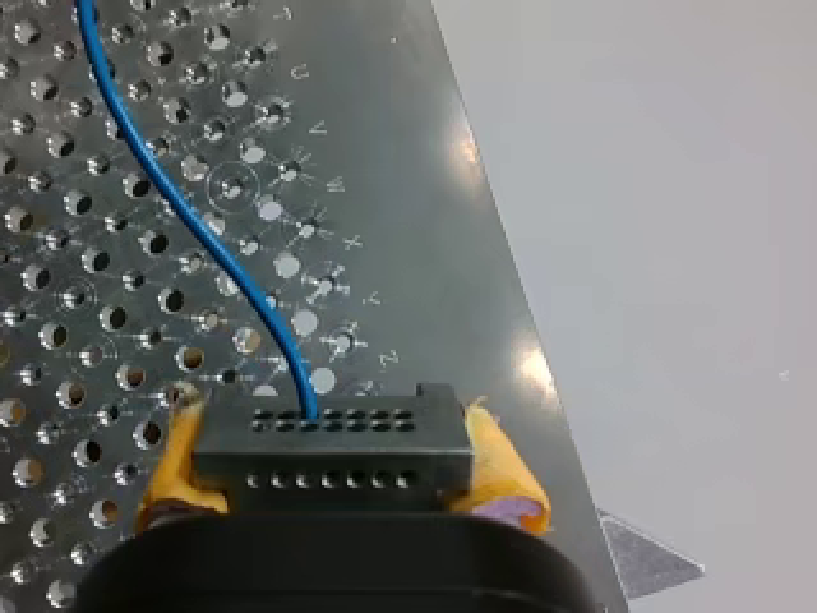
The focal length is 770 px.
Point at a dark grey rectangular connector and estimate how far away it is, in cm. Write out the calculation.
Pixel: (379, 458)
Edge pixels: (195, 451), (470, 447)
Size in pixels = √((470 − 195)² + (451 − 447)²) = 275 px
Actual size ≈ 3.9 cm
Distance from the camera = focal length × actual size ÷ size in pixels = 770 × 3.9 ÷ 275 = 10.9 cm
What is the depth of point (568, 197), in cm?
26.2
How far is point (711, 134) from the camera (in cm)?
26.4
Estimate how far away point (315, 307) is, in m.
0.254
